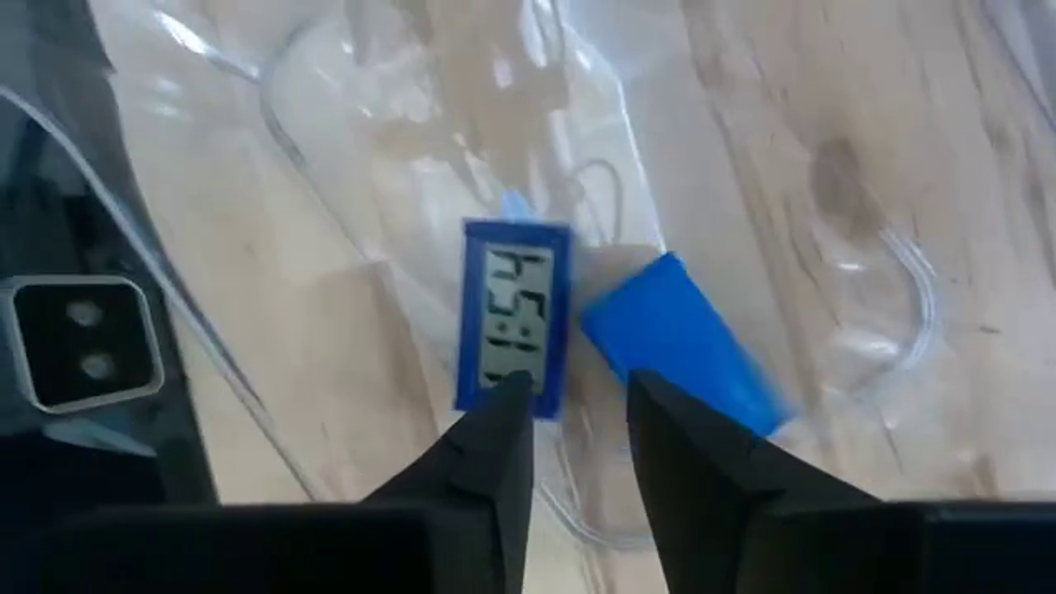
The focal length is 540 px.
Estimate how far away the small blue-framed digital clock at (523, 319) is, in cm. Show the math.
Real size ≈ 3.4 cm
Endpoints: (462, 316), (568, 322)
Size in the image = √((568 − 462)² + (322 − 316)²) = 106 px
Distance = focal length × real size ÷ size in the image = 540 × 3.4 ÷ 106 = 17.3 cm
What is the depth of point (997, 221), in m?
0.166
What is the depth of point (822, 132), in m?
0.172
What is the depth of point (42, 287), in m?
0.165
